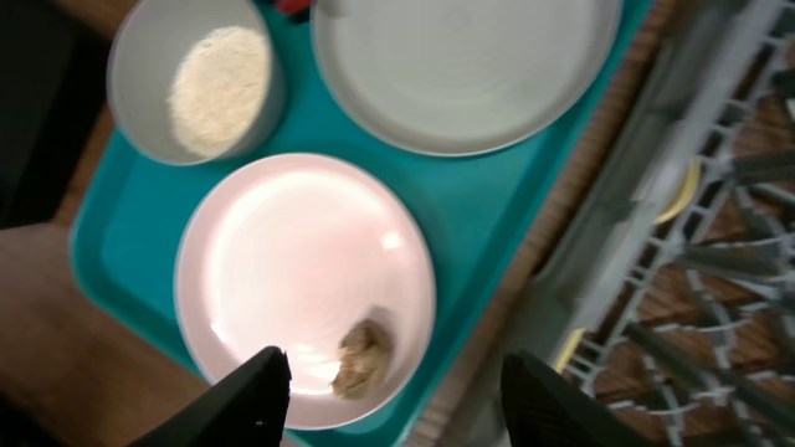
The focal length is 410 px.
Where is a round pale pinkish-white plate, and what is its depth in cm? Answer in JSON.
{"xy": [304, 260], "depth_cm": 28.8}
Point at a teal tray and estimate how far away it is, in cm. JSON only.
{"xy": [473, 198], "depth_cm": 26.6}
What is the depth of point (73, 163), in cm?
33.5
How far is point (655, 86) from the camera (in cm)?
20.8
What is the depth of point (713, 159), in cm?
22.4
